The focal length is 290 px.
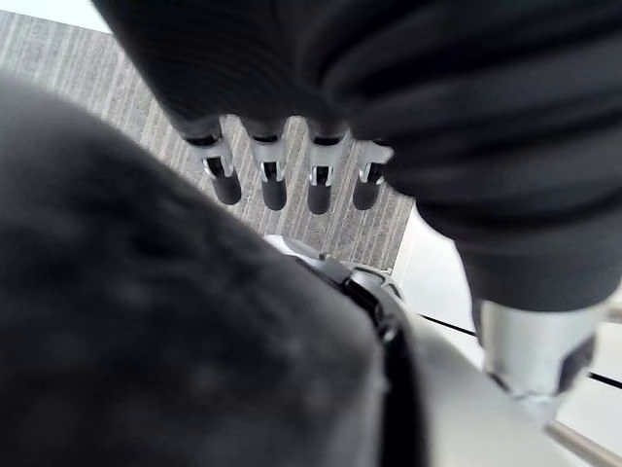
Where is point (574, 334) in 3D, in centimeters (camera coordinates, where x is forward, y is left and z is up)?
(7.2, -6.1, -2.2)

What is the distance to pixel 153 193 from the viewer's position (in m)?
0.066

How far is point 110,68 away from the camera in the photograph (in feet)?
2.197

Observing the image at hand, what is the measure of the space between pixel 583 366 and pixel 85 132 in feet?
0.449

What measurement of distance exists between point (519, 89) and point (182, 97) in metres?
0.079

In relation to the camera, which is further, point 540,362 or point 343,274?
point 343,274

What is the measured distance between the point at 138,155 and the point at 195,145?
5.9 centimetres

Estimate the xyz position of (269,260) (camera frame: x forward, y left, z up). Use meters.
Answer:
(0.073, 0.013, -0.005)

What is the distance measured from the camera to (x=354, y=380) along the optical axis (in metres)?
0.059

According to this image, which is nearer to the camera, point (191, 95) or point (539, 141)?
point (539, 141)

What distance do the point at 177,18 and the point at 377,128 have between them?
0.048 metres

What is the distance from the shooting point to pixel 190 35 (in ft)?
0.202

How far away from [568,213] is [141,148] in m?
0.090

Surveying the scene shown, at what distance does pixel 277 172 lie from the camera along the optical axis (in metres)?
0.173

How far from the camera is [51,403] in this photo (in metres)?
0.040

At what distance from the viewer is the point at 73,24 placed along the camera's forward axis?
0.670 meters

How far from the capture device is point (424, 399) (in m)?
0.054

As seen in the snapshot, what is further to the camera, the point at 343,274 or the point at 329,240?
the point at 329,240

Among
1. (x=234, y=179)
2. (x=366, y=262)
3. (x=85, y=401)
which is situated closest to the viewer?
(x=85, y=401)

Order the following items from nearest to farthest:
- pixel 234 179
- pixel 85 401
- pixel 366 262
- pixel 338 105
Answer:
pixel 85 401 < pixel 338 105 < pixel 234 179 < pixel 366 262

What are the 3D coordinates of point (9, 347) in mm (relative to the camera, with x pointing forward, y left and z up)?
(41, 44, -15)

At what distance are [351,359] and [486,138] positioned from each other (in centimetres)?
4.9

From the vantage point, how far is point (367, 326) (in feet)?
0.260
